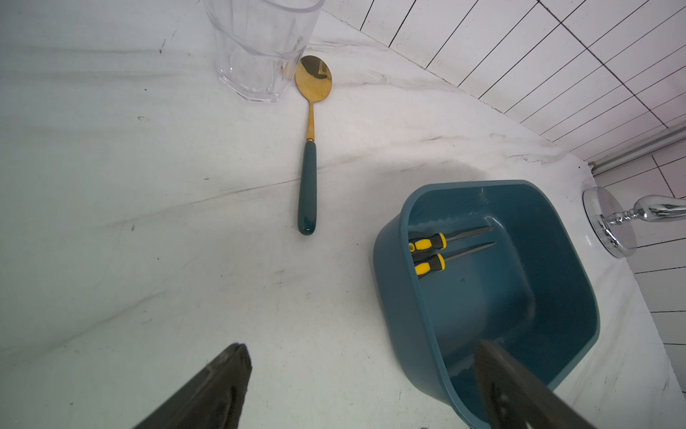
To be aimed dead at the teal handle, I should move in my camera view up.
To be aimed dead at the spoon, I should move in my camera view up.
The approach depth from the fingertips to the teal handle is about 14 centimeters.
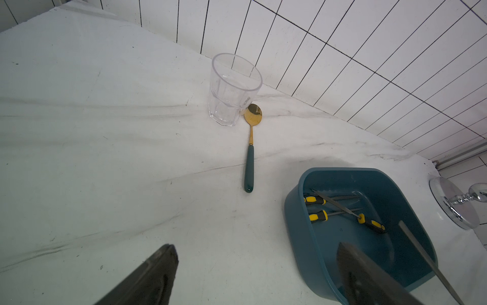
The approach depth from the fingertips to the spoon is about 28 centimeters.
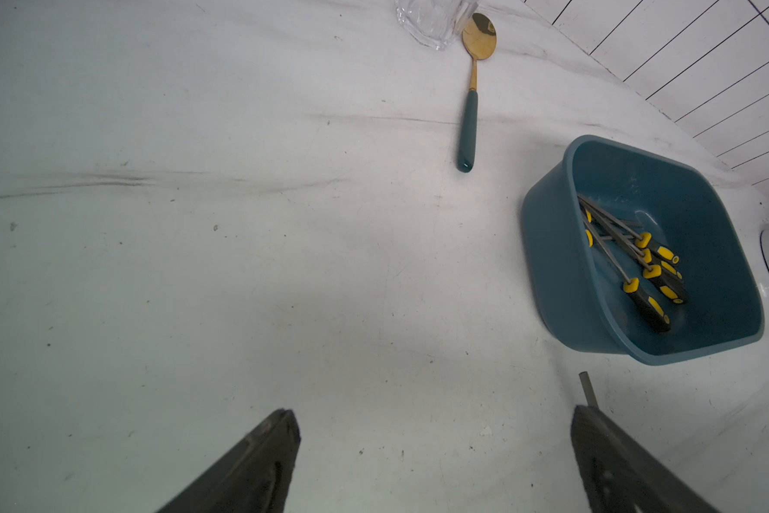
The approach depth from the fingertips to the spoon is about 29 centimeters.
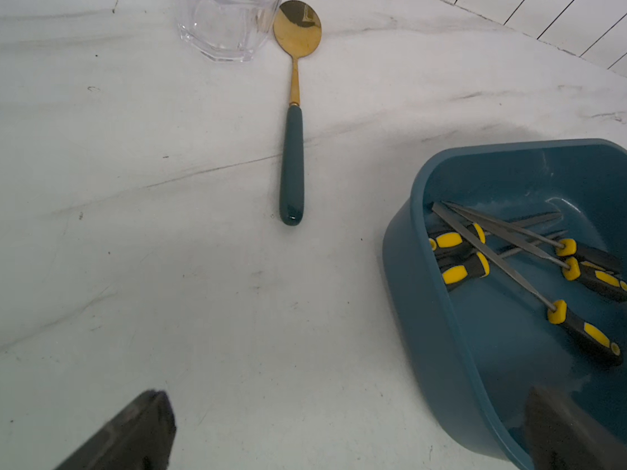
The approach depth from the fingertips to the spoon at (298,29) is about 25 centimeters.
